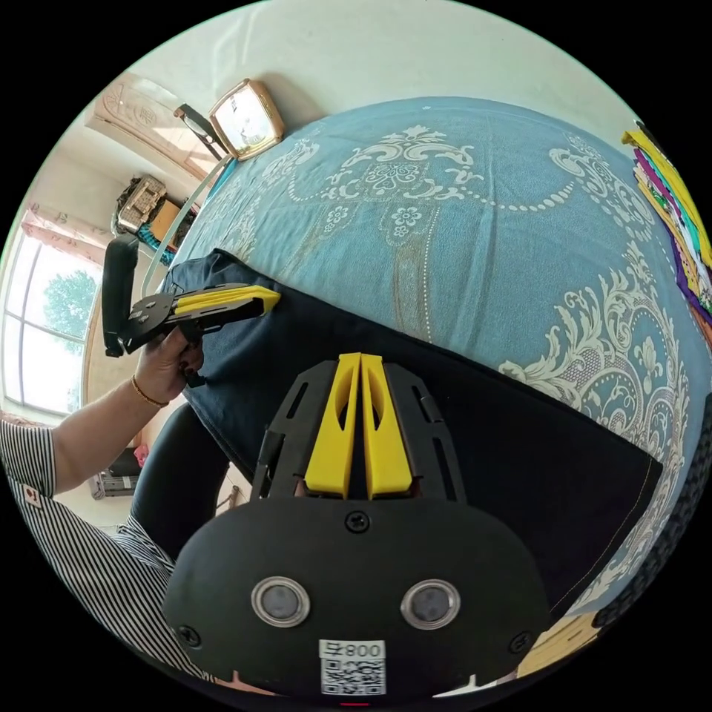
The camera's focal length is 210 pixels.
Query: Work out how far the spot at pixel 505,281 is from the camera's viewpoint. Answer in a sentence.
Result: The camera is 168 mm from the spot at pixel 505,281.
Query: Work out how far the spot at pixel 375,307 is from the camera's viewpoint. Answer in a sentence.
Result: The camera is 218 mm from the spot at pixel 375,307.
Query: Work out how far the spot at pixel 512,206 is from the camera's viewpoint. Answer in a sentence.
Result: The camera is 172 mm from the spot at pixel 512,206.
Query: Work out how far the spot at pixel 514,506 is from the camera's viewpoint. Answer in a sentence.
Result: The camera is 120 mm from the spot at pixel 514,506.
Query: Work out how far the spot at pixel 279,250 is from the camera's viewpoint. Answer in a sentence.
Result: The camera is 315 mm from the spot at pixel 279,250.
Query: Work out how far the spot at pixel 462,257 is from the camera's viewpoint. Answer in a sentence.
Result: The camera is 189 mm from the spot at pixel 462,257.
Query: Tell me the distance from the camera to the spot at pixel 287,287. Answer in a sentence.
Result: It's about 277 mm away.
